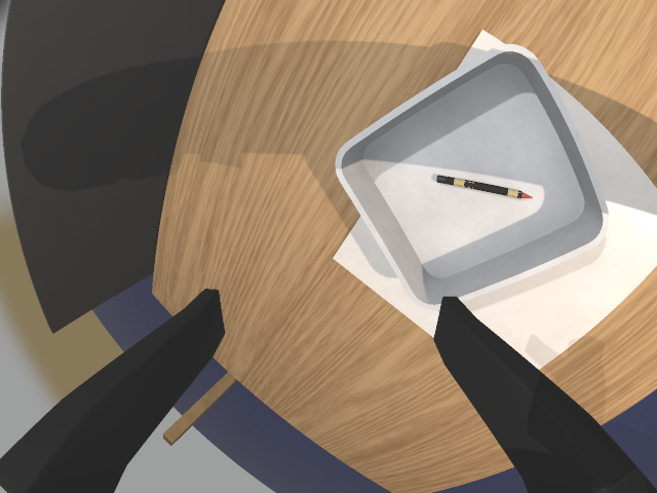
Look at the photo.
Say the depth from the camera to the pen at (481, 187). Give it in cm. 31.6 centimetres.
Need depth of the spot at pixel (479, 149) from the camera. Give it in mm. 309 millimetres.
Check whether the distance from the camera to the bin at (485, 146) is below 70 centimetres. Yep.
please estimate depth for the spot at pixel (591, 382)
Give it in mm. 332 millimetres.
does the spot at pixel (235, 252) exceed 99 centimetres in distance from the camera Nope.
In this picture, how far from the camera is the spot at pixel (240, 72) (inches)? 16.1 inches.
